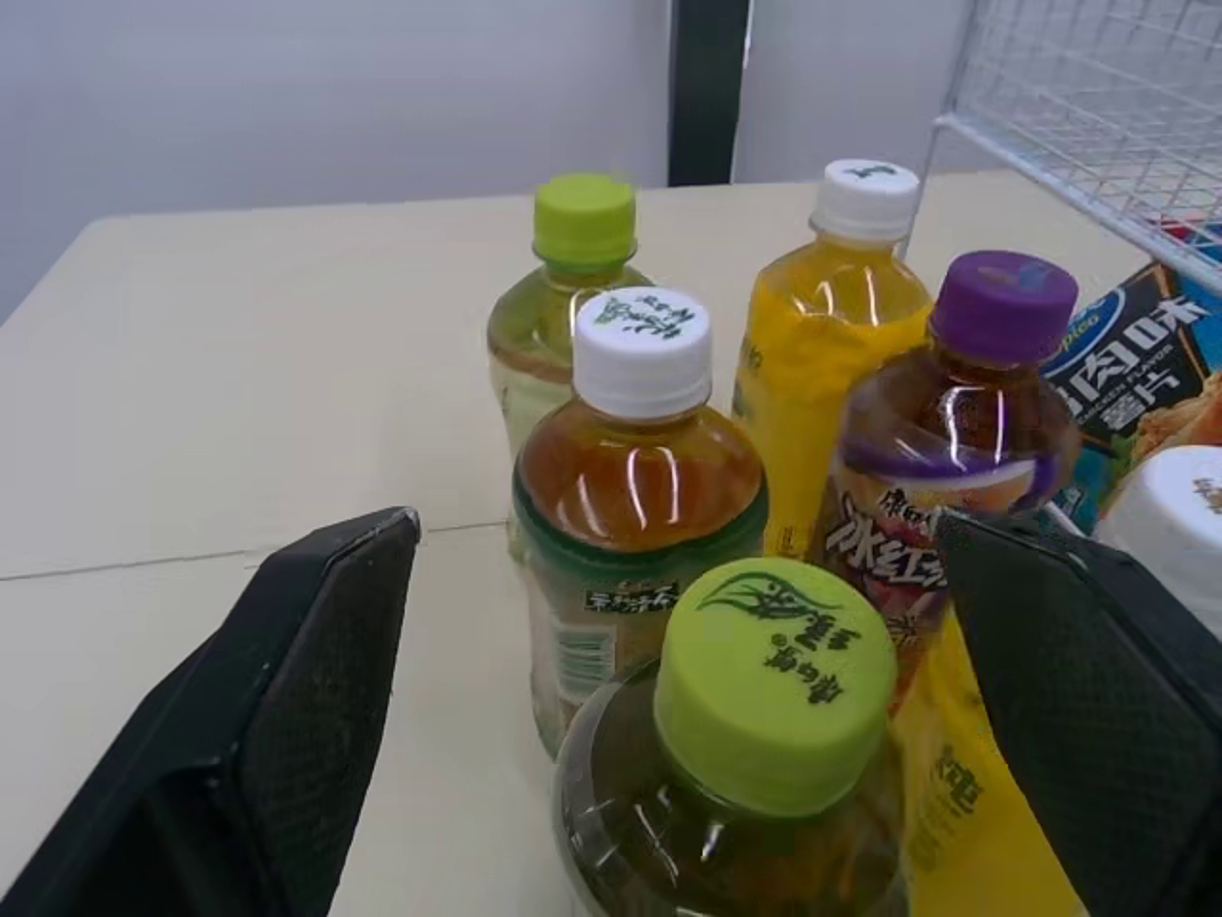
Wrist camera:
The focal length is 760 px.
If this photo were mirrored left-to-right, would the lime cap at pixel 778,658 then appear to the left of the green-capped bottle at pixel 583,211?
yes
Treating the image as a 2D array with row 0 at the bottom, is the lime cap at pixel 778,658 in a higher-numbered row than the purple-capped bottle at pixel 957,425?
no
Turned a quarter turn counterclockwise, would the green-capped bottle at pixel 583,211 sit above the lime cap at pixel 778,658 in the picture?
no
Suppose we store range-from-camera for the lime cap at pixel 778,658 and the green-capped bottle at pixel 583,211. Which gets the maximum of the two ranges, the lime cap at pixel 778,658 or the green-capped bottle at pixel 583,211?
the green-capped bottle
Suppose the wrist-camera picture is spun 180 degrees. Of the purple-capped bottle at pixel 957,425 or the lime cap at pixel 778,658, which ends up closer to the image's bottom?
the purple-capped bottle
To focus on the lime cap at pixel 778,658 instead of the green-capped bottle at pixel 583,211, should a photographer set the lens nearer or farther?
nearer
